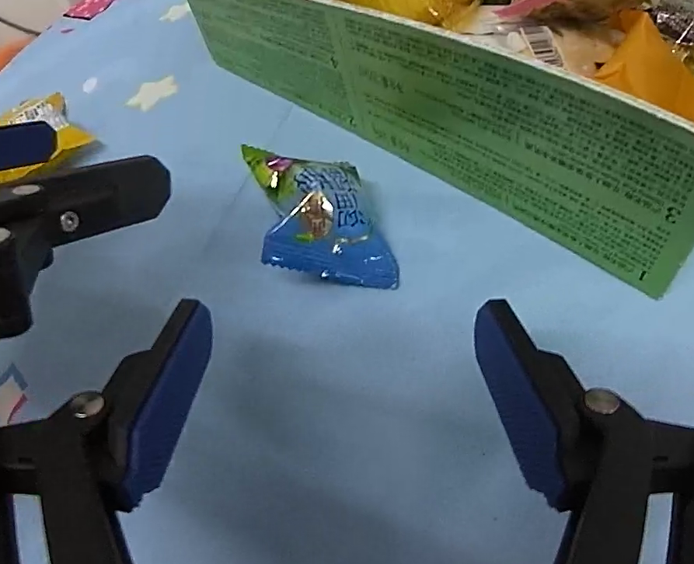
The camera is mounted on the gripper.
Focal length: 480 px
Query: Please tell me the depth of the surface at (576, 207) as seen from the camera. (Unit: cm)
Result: roughly 13.7 centimeters
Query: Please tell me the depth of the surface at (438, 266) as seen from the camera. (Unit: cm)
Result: roughly 16.5 centimeters
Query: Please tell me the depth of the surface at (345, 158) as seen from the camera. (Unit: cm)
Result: roughly 20.2 centimeters
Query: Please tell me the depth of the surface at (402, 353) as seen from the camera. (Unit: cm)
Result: roughly 15.1 centimeters
